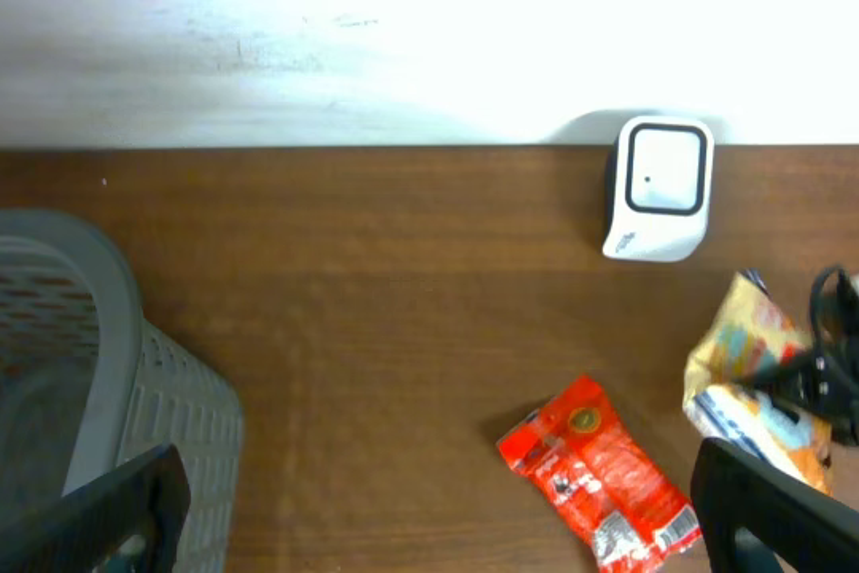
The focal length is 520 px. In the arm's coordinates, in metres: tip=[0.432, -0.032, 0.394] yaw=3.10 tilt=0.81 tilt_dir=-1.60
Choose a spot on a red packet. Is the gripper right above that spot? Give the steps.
Red packet: pixel (567, 448)
Going straight down, the gripper lands at: (443, 474)
Error right in the picture ≈ 0.109 m
Error up in the picture ≈ 0.024 m
Picture right, in the arm's axes = (cos(yaw), sin(yaw)) = (cos(3.10), sin(3.10)) = (-0.999, 0.042)
Picture up, in the arm's axes = (-sin(yaw), cos(yaw)) = (-0.042, -0.999)
Move = error right × picture right + error up × picture up = 0.109 × (-0.999, 0.042) + 0.024 × (-0.042, -0.999) = (-0.110, -0.019) m
Target = tip + move = (0.432, -0.032) + (-0.110, -0.019) = (0.322, -0.051) m
Length of the move = √((-0.110)² + (-0.019)²) = 0.112 m
Lined up (within 0.02 m)? 0.112 ≥ 0.02, so no
